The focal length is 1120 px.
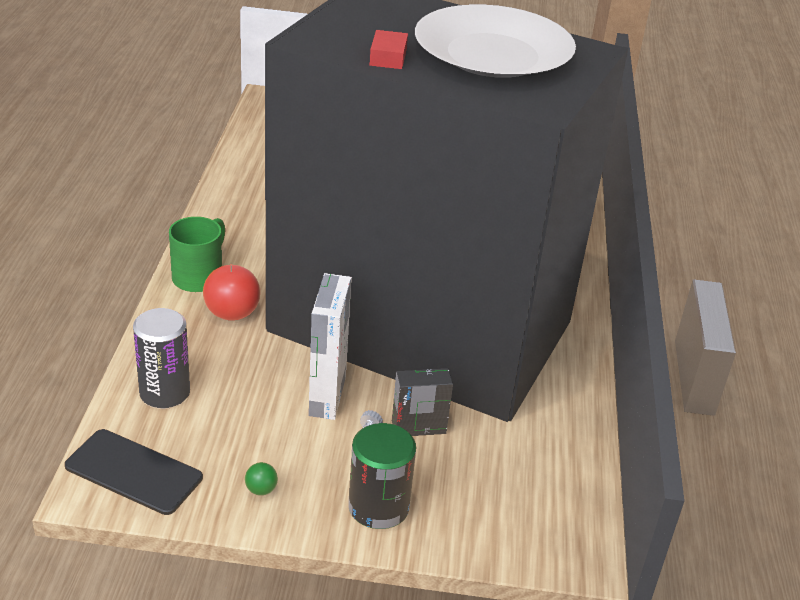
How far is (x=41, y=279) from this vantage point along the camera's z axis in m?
2.985

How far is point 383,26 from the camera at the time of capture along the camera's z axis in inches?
54.96

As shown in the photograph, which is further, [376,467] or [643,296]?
[643,296]

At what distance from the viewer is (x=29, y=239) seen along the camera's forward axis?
3124mm

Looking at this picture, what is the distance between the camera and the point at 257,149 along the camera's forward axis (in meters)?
1.996

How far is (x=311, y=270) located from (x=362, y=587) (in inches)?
39.06

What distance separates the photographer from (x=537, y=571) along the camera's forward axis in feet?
4.237

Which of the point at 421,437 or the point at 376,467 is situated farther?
the point at 421,437

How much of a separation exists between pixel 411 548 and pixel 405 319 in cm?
31.0

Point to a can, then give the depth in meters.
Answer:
(381,475), 1.263 meters

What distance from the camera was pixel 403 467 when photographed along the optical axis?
1266mm

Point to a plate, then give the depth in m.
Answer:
(495, 40), 1.378 m

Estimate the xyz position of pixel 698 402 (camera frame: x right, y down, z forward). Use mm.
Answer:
(729, 250, 2726)

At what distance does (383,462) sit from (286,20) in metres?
1.119

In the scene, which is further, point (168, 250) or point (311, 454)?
point (168, 250)

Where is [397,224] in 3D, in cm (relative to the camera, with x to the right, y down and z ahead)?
(-0.3, -9.4, 138.7)

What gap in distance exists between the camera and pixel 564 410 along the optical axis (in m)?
1.512

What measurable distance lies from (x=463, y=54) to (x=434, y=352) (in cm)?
39.0

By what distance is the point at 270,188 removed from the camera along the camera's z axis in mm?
1448
